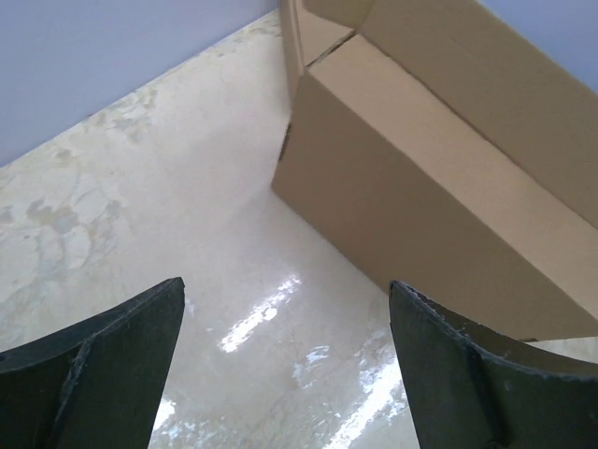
### Farther one, the point at (47, 408) or the point at (248, 287)?
the point at (248, 287)

### What's the distance to the point at (537, 336) from the camera position?
27.3 cm

### What's the straight distance from the point at (389, 243) over to the point at (64, 81)?
34.8 cm

### Range to the point at (64, 81)?
35.2 cm

